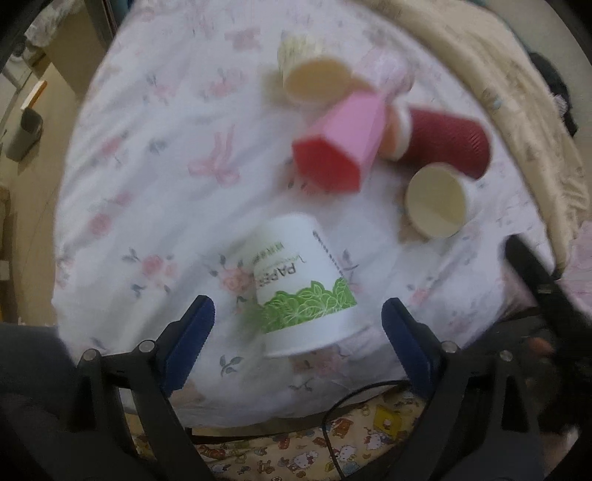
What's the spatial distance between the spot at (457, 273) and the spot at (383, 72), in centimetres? The distance is about 23.7 centimetres.
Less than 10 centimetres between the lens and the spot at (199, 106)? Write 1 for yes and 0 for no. 0
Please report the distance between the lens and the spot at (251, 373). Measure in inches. Roughly 6.0 inches from the viewpoint.
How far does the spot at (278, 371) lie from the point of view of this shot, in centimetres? Close to 15.7 centimetres.
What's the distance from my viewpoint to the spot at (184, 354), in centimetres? 7.4 centimetres.
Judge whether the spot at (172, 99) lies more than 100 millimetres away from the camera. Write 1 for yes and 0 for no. 1
